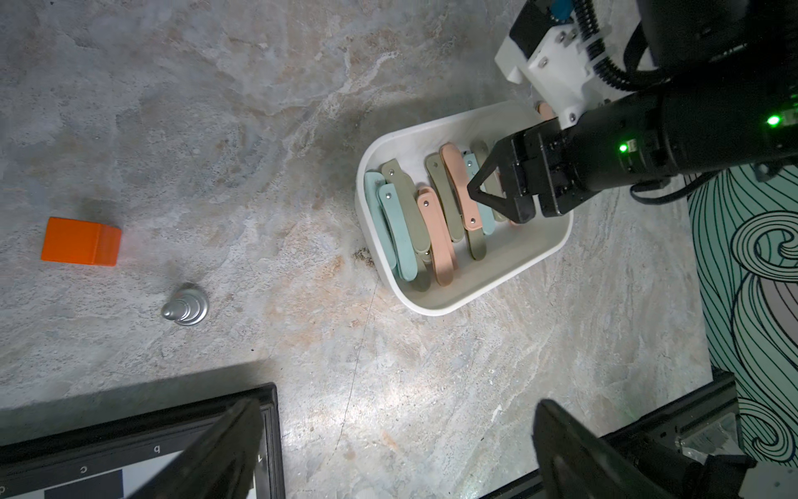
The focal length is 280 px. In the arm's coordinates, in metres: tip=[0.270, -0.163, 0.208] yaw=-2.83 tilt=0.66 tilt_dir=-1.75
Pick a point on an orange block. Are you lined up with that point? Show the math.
Orange block: at (80, 241)
Where the gripper would land if it went straight down: (325, 328)
Error right in the image ≈ -0.176 m
Error up in the image ≈ 0.069 m
Image right, in the arm's axes = (cos(yaw), sin(yaw)) = (cos(-2.83), sin(-2.83)) = (-0.952, -0.307)
Image up, in the arm's axes = (-sin(yaw), cos(yaw)) = (0.307, -0.952)
Move = error right × image right + error up × image up = -0.176 × (-0.952, -0.307) + 0.069 × (0.307, -0.952) = (0.189, -0.012) m
Goal = tip + move = (0.270, -0.163) + (0.189, -0.012) = (0.459, -0.175) m
Distance to move = √(0.189² + (-0.012)²) = 0.189 m
Lined up (within 0.02 m)? 0.189 ≥ 0.02, so no
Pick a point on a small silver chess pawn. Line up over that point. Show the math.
Small silver chess pawn: at (185, 305)
Where the gripper would land if it went straight down: (325, 328)
Error right in the image ≈ -0.109 m
Error up in the image ≈ 0.027 m
Image right, in the arm's axes = (cos(yaw), sin(yaw)) = (cos(-2.83), sin(-2.83)) = (-0.952, -0.307)
Image up, in the arm's axes = (-sin(yaw), cos(yaw)) = (0.307, -0.952)
Move = error right × image right + error up × image up = -0.109 × (-0.952, -0.307) + 0.027 × (0.307, -0.952) = (0.112, 0.008) m
Goal = tip + move = (0.270, -0.163) + (0.112, 0.008) = (0.382, -0.155) m
Distance to move = √(0.112² + 0.008²) = 0.112 m
Lined up before the move (within 0.02 m)? 0.112 ≥ 0.02, so no
